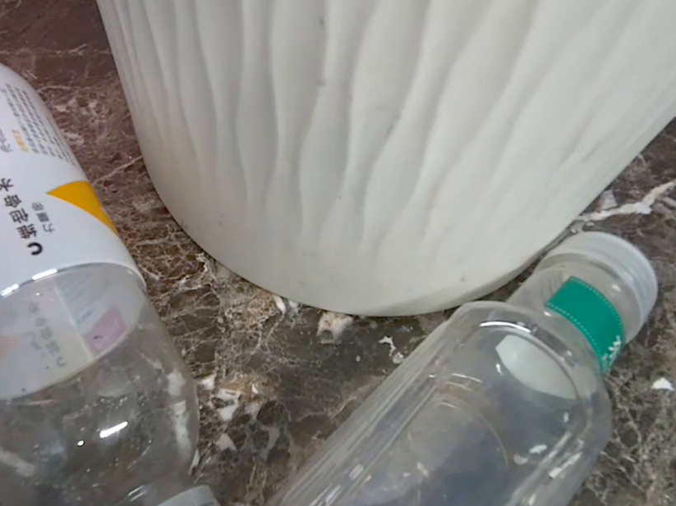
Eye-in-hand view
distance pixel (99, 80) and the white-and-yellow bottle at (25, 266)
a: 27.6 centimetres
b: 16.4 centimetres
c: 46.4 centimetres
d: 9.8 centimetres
b
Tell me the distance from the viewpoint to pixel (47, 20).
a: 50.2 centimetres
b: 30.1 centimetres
b
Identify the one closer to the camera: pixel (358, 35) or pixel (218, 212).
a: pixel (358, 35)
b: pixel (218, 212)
a
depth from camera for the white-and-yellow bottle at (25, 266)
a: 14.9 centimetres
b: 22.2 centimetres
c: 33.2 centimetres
a
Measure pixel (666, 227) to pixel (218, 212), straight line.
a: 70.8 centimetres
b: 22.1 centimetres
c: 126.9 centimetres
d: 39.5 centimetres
b
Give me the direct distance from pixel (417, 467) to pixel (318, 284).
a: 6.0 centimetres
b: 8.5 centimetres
b
